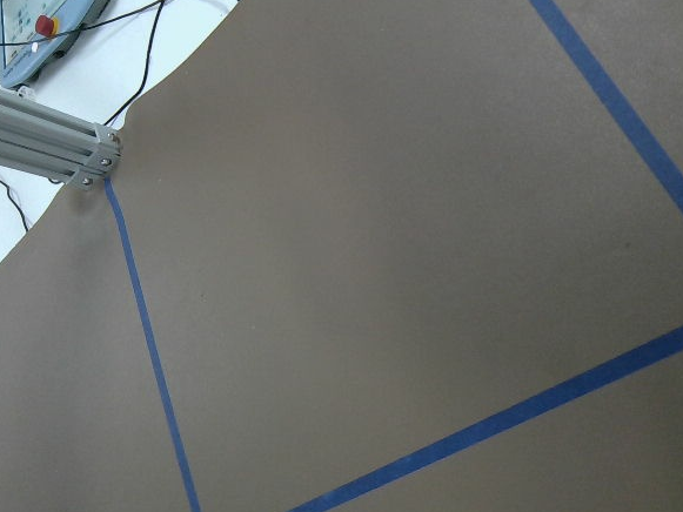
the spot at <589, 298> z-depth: 28.4 centimetres.
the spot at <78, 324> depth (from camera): 54.9 centimetres.
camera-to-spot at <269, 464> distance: 38.8 centimetres.
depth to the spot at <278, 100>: 43.5 centimetres.
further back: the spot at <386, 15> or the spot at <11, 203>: The spot at <11, 203>.
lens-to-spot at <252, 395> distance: 40.7 centimetres.
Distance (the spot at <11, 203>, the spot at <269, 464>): 75.1 centimetres.
